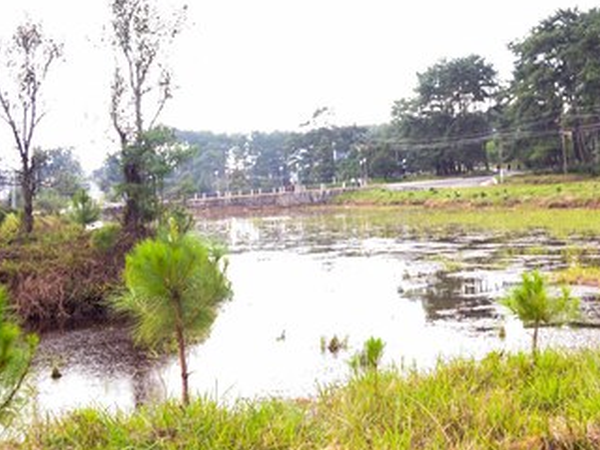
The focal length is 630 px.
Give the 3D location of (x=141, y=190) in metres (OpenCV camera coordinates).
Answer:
(-4.08, -0.95, 16.92)

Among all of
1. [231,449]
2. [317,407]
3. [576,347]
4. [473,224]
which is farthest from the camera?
[473,224]

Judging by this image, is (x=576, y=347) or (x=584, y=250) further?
(x=584, y=250)

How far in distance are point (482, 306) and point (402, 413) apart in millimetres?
7201

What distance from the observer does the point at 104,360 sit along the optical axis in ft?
28.8

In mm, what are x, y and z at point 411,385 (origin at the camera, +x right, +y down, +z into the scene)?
(806, 1131, 4580)

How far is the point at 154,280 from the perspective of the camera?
4.81m

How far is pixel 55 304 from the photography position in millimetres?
11789

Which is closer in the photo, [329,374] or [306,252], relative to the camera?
[329,374]

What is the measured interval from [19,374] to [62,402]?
11.9ft

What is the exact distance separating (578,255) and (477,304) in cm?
629

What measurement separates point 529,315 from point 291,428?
8.78 feet

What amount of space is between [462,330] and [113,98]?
50.6 ft

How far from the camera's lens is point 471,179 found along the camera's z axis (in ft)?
210

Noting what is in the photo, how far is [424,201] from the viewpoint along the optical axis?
1902 inches

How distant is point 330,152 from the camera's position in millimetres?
78957

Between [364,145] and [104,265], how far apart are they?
64408mm

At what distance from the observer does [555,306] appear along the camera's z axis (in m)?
5.42

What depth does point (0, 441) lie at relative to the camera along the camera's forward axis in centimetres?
409

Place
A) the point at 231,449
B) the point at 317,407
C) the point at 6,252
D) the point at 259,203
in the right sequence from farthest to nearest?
the point at 259,203
the point at 6,252
the point at 317,407
the point at 231,449

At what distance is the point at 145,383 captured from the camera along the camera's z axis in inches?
294

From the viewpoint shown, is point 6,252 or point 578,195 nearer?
point 6,252

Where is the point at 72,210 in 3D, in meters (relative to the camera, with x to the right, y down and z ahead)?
(-6.34, -0.46, 18.50)
